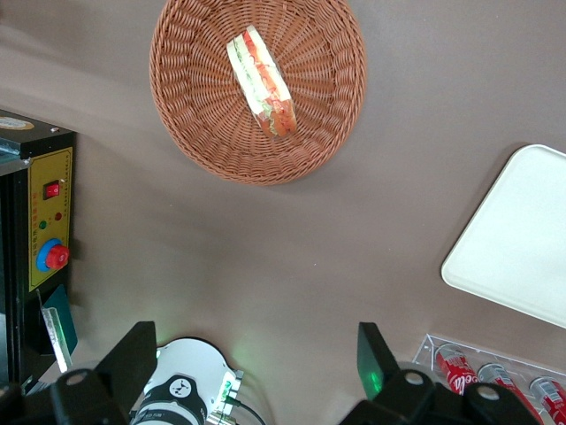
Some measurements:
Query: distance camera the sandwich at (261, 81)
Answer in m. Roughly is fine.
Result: 0.41 m
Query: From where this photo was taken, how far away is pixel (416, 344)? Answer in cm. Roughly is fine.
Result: 67 cm
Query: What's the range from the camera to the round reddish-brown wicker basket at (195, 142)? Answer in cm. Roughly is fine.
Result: 51 cm
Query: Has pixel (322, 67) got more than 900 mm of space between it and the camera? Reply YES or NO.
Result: NO
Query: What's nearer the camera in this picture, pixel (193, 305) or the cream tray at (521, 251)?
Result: the cream tray at (521, 251)
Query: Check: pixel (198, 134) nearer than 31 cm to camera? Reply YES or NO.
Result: NO
